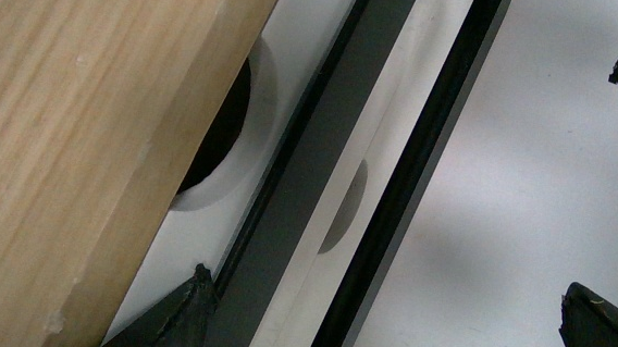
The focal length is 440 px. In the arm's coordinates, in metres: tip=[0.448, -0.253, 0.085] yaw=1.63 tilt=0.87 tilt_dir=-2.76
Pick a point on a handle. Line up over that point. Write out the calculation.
Handle: at (429, 159)
Where the gripper would land: (384, 280)
Offset right in the image ~ 0.012 m
Offset up in the image ~ 0.030 m
Image right, in the arm's axes = (cos(yaw), sin(yaw)) = (cos(1.63), sin(1.63)) = (-0.059, 0.998)
Image up, in the arm's axes = (-sin(yaw), cos(yaw)) = (-0.998, -0.059)
Move = offset right * image right + offset up * image up = 0.012 * (-0.059, 0.998) + 0.030 * (-0.998, -0.059) = (-0.031, 0.010) m
New position = tip + move = (0.448, -0.253) + (-0.031, 0.010) = (0.417, -0.243) m
Distance to move = sqrt((-0.031)**2 + 0.010**2) = 0.033 m
Lined up before moving (within 0.02 m)? 0.033 >= 0.02, so no
